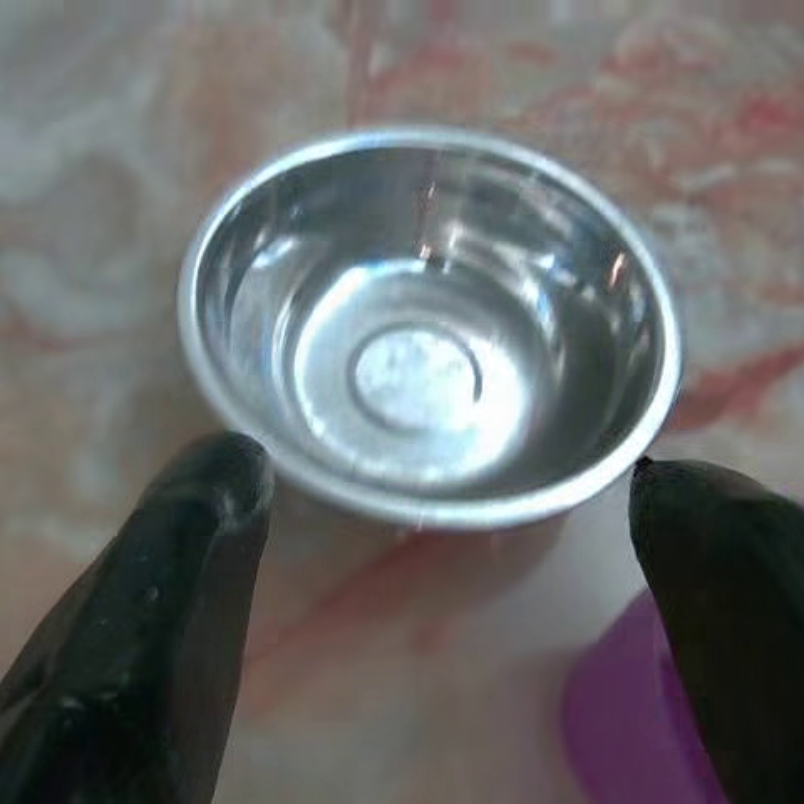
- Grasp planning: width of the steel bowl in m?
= 0.148
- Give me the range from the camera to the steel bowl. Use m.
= 0.254
